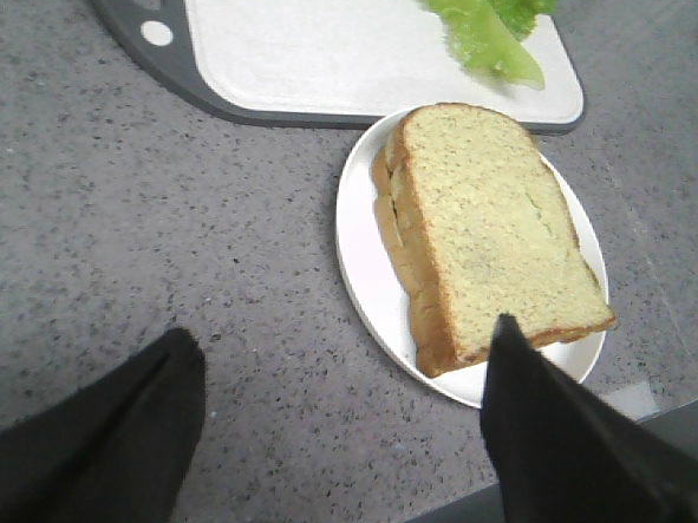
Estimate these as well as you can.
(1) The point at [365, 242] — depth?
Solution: 0.303m
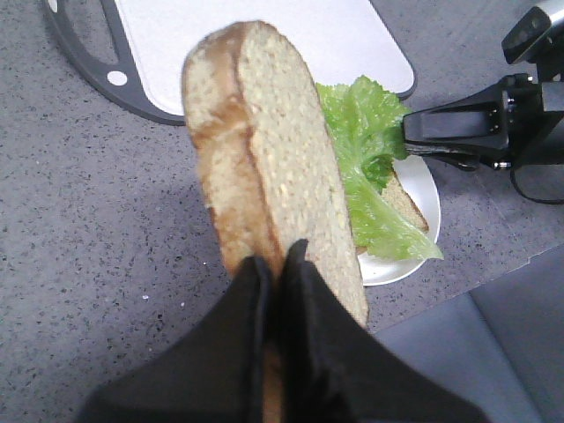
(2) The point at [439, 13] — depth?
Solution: 0.589m
